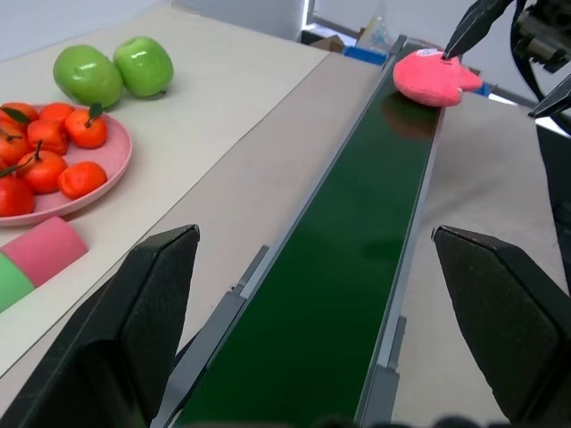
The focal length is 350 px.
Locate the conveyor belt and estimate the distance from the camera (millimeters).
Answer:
(357,259), 239 millimeters

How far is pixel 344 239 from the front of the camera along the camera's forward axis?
0.823 feet

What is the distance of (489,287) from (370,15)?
4.729 feet

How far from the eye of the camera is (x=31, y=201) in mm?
307

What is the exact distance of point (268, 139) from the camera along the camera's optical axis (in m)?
0.446

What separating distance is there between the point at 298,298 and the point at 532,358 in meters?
0.158

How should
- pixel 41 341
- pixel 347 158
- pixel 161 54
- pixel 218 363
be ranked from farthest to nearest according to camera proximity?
pixel 161 54
pixel 347 158
pixel 41 341
pixel 218 363

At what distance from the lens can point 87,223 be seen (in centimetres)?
32.0

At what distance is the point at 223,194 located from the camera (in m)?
0.366

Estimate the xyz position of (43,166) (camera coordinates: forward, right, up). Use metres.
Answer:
(0.317, -0.219, 0.045)

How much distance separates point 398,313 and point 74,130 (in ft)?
1.173

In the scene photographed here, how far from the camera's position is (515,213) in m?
0.393

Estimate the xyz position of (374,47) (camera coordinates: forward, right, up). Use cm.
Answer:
(115.9, 29.9, 55.8)

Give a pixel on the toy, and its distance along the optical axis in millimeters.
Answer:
(434, 78), 372 millimeters

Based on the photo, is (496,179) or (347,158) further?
(496,179)

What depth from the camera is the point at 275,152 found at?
16.90 inches

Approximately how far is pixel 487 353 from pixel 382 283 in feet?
0.498

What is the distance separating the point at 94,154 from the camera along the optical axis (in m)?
0.376

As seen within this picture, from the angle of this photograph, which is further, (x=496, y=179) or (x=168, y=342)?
(x=496, y=179)
